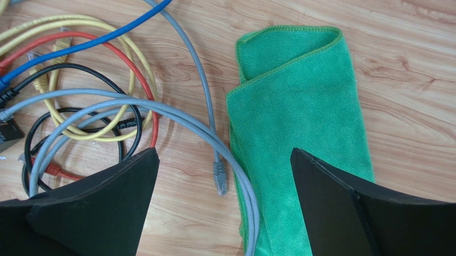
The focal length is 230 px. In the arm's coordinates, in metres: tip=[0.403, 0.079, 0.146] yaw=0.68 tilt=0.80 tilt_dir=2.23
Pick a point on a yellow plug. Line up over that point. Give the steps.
Yellow plug: pixel (40, 82)
Where the gripper would land: (223, 132)
Gap right in the image ≈ -0.212 m
Gap up in the image ≈ 0.062 m
Image right, in the arm's axes = (cos(yaw), sin(yaw)) = (cos(0.68), sin(0.68)) = (0.778, 0.629)
Image up, in the arm's axes = (-sin(yaw), cos(yaw)) = (-0.629, 0.778)
Move = gap right × image right + gap up × image up = -0.212 × (0.778, 0.629) + 0.062 × (-0.629, 0.778) = (-0.204, -0.085) m
Target = tip + move = (0.403, 0.079) + (-0.204, -0.085) = (0.199, -0.006) m
Length of the move = √((-0.204)² + (-0.085)²) = 0.221 m
Lined up before moving (within 0.02 m)? 0.221 ≥ 0.02, so no
